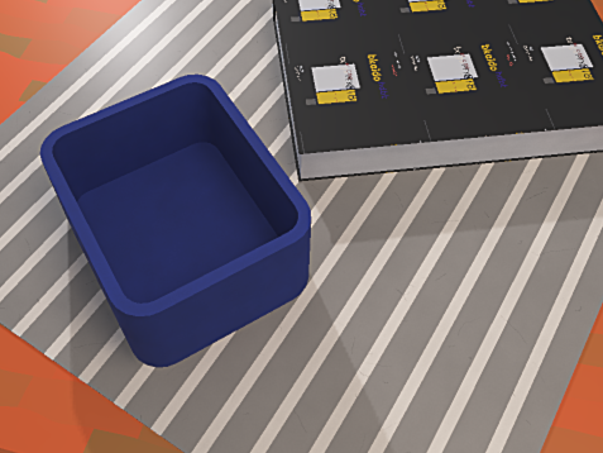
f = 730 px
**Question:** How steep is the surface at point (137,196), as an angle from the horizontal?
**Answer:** 0 deg

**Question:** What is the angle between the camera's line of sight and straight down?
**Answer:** 32 deg

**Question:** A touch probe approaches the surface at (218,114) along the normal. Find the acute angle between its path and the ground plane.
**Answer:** 0 deg

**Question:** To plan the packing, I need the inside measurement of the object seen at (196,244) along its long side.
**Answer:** 5.2 in

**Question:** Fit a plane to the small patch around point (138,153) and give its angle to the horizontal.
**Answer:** 90 deg

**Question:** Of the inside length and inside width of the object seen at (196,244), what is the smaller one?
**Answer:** 4.2 in

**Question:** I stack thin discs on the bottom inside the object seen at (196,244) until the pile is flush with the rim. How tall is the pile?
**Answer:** 2.5 in

